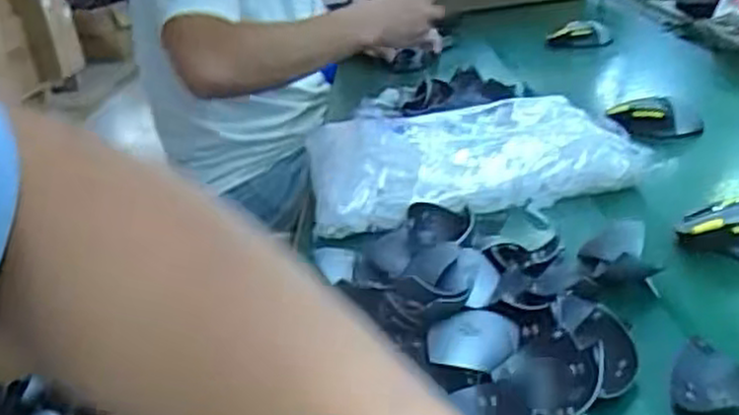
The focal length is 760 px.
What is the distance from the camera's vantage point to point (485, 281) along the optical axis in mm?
587

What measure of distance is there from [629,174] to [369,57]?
0.718 meters

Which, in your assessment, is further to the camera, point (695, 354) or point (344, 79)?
point (344, 79)

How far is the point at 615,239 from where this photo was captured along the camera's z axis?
0.624 m

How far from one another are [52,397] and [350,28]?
0.660 meters

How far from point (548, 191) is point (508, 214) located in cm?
5.2

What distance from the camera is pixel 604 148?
0.756 metres

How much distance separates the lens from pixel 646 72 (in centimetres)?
142.0

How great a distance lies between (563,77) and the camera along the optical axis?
1444 millimetres

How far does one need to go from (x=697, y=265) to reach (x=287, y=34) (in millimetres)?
675

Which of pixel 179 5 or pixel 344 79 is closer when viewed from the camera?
pixel 179 5

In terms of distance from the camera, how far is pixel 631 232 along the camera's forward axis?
62.4cm

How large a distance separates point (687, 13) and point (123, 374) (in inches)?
55.12

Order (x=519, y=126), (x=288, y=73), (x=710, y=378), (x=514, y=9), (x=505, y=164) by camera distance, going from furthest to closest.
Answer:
(x=514, y=9), (x=288, y=73), (x=519, y=126), (x=505, y=164), (x=710, y=378)

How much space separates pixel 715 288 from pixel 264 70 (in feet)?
2.331

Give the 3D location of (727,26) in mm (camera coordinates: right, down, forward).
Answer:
(584, -297, 1208)

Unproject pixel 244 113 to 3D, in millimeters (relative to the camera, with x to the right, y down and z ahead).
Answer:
(-222, -167, 1386)

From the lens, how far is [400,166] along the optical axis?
30.25 inches

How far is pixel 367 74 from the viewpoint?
140.1 cm

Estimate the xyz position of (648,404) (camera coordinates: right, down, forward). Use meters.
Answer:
(0.174, 0.123, 0.463)

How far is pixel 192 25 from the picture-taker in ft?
3.554

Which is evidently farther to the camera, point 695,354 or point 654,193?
point 654,193

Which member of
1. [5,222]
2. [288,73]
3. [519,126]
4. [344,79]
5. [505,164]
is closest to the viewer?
[5,222]
